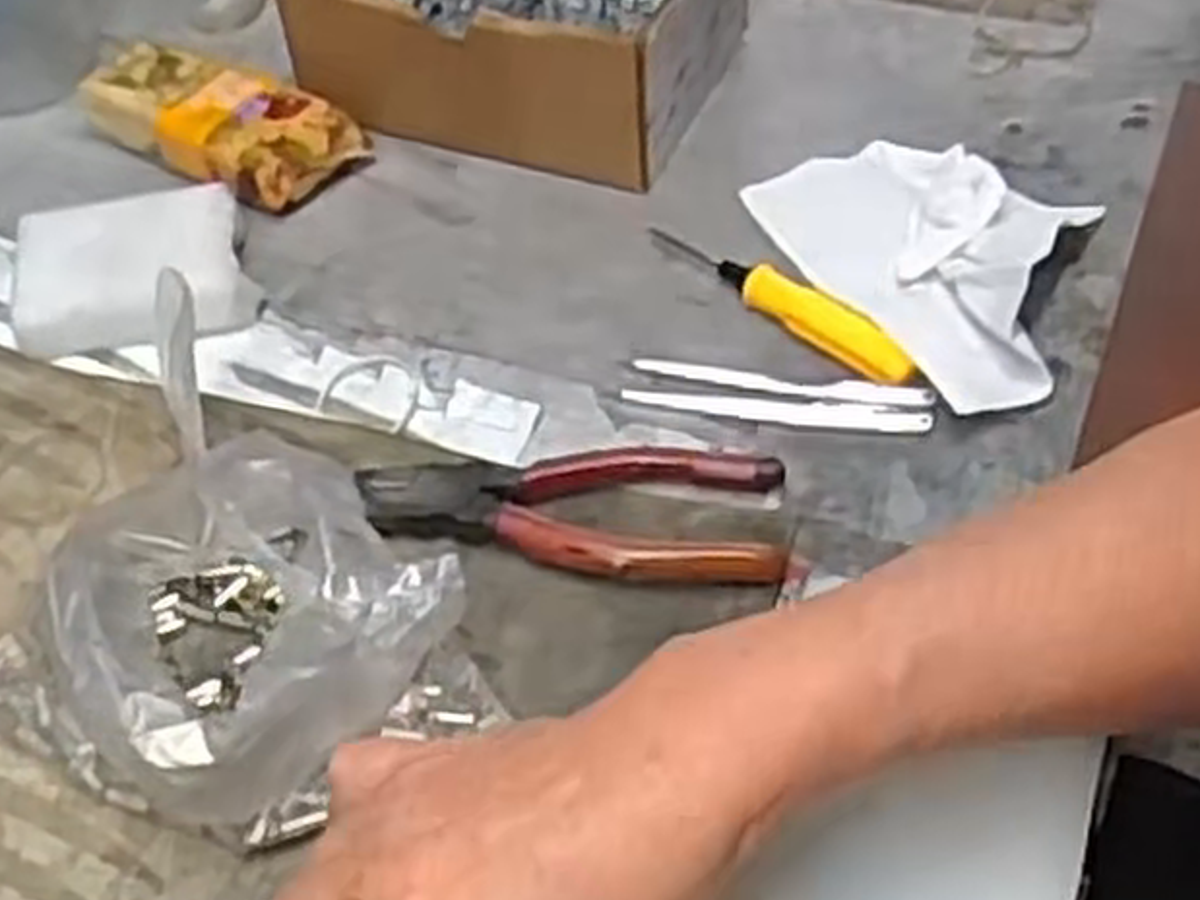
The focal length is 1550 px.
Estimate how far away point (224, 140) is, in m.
0.609
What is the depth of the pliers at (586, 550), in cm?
49.8
